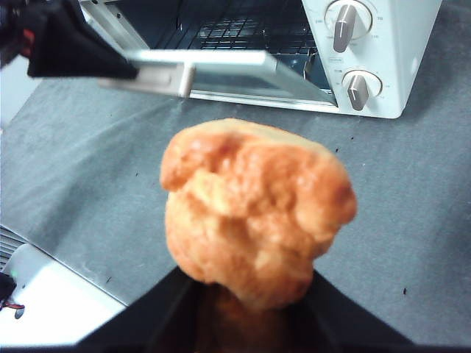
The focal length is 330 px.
[request] If detections are sorted by top-left-origin y in descending order, which comes first, the orange-tan bread located at (254, 209) or the oven located at (397, 51)?
(a) the oven (b) the orange-tan bread
[reply] (b)
[request] After an up-down flip of the picture, where would the orange-tan bread located at (254, 209) sit relative to the oven located at (397, 51): left or right?
(a) left (b) right
[reply] (a)
[request] If the arm must grab whichever item is horizontally nearer the right edge of the image, which does it take, the oven located at (397, 51) or the orange-tan bread located at (254, 209)?
(a) the orange-tan bread (b) the oven
[reply] (b)
[request] Which of the oven located at (397, 51) or the orange-tan bread located at (254, 209) would a ball rolled straight from the camera at constant speed hit first, if aimed at each in turn?
(a) the orange-tan bread (b) the oven
[reply] (a)
